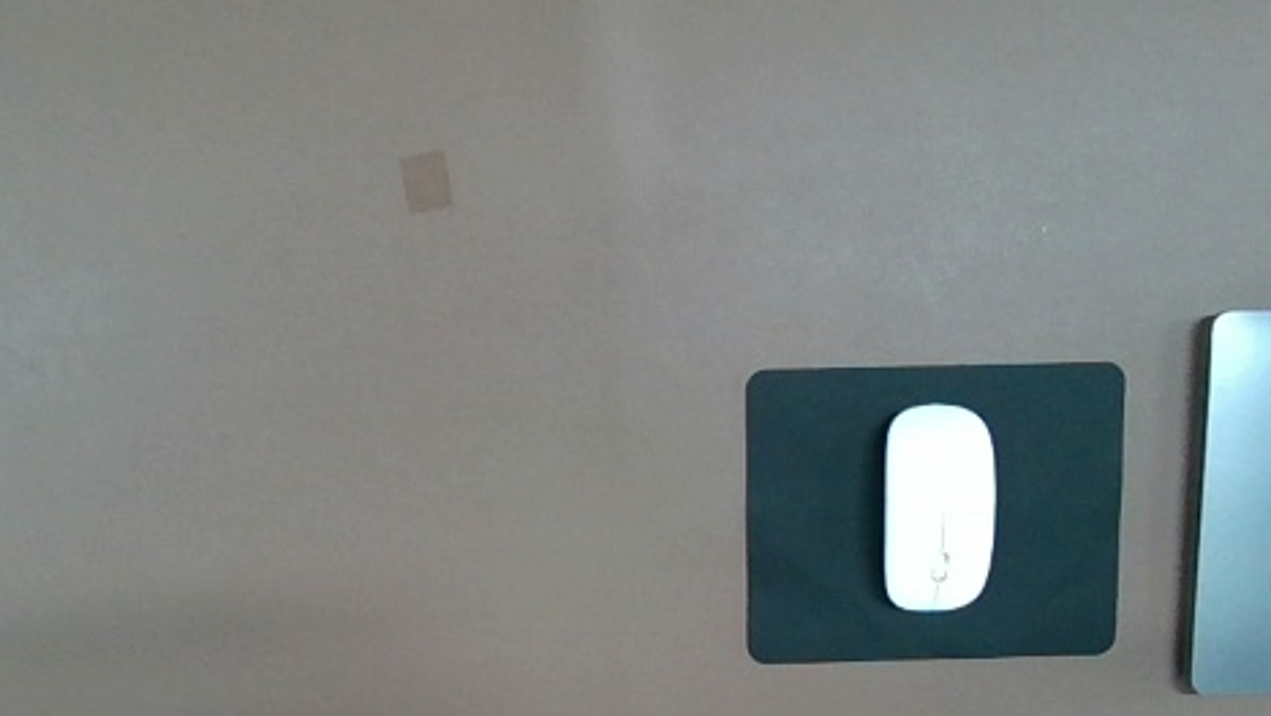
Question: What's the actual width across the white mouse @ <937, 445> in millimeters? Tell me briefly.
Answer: Around 60mm, I'd say.

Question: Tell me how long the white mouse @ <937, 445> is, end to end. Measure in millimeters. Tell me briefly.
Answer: Approximately 113mm.

